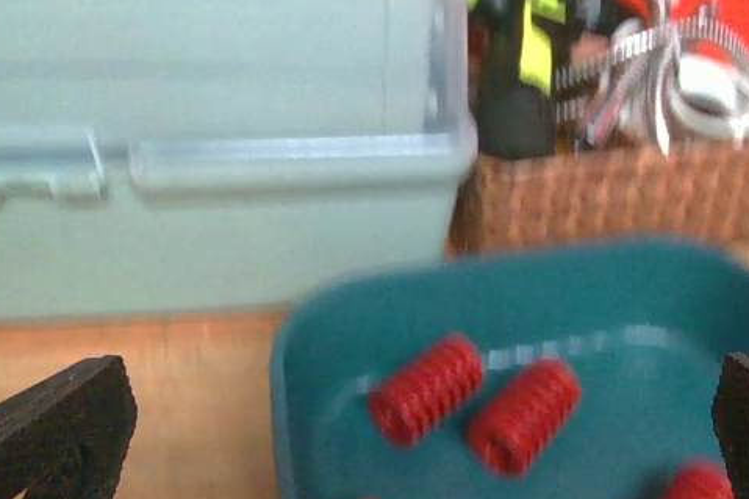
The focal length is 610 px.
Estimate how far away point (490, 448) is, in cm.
27.5
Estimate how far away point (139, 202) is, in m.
0.29
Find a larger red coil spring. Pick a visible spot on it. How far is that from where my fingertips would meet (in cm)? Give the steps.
Where the fingertips would meet: pixel (421, 384), depth ~ 9.5 cm
Larger red coil spring: pixel (435, 382), depth ~ 28.3 cm
Ahead = object depth - fingertip depth = 28.3 - 9.5 = 18.8 cm
Right of the fingertips ~ 0.8 cm
Down from the fingertips ~ 6.5 cm
Straight-line distance = sqrt(ahead**2 + right**2 + down**2) = sqrt(18.8**2 + 0.8**2 + 6.5**2) = 19.9 cm
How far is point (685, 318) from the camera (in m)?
0.34
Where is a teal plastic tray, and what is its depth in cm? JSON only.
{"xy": [645, 315], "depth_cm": 34.2}
